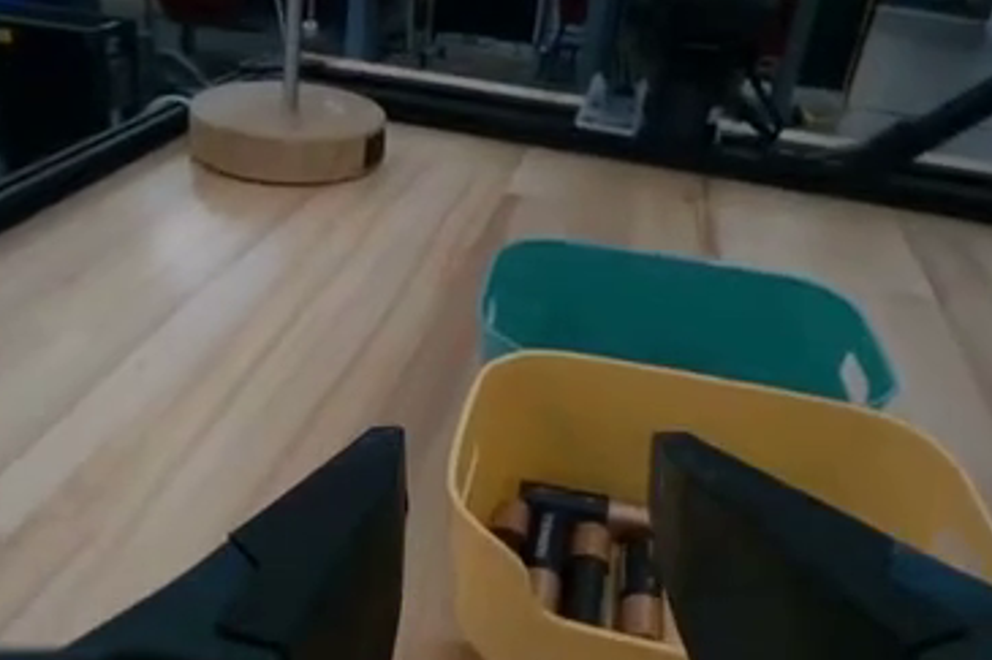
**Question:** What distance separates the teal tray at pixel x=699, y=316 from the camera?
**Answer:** 0.403 m.

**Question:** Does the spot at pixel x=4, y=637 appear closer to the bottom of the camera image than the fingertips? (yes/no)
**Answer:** Yes.

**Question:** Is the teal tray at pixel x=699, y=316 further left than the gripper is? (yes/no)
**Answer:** No.

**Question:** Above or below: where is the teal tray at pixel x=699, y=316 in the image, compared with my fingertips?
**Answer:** Above.

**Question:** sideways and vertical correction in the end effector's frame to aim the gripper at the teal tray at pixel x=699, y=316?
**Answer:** 0.106 m right, then 0.084 m down.

